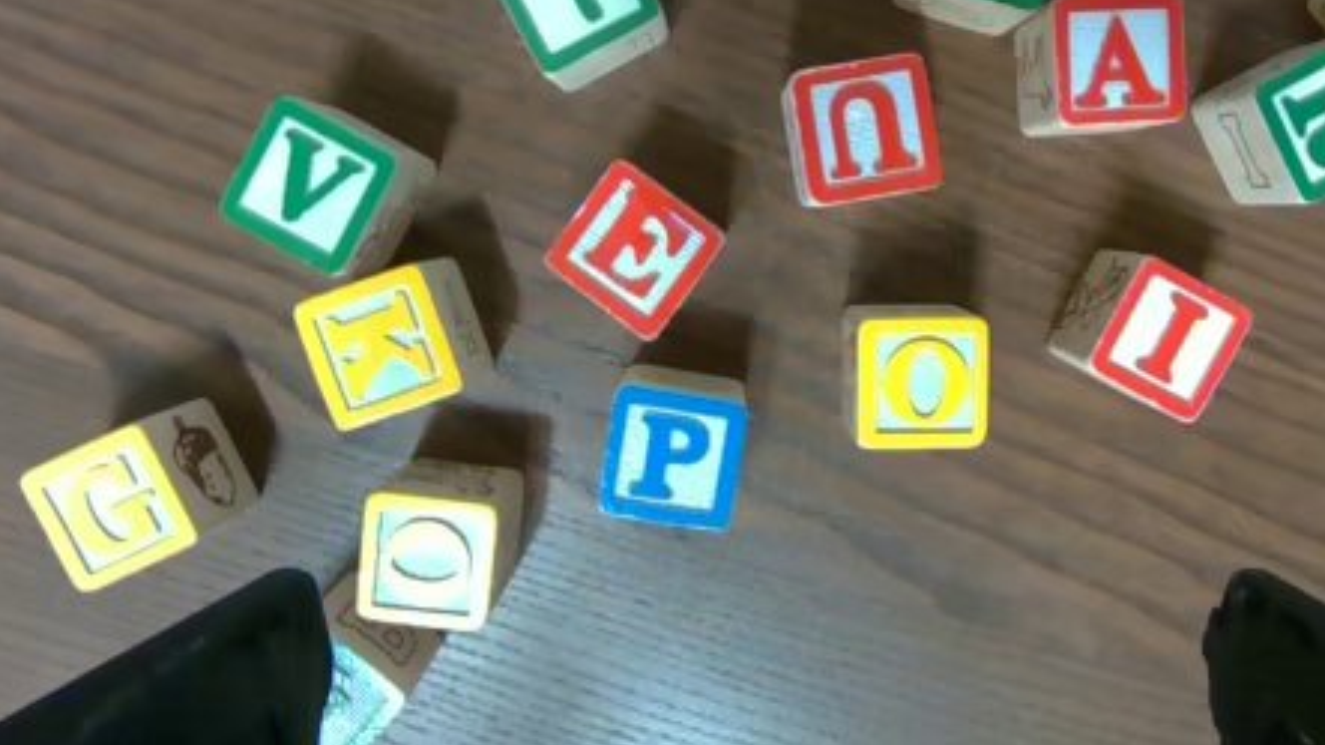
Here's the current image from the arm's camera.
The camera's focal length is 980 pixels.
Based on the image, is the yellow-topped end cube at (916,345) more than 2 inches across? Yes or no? No.
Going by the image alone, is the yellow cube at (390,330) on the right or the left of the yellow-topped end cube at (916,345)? left
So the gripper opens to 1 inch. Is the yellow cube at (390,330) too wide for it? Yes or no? Yes.
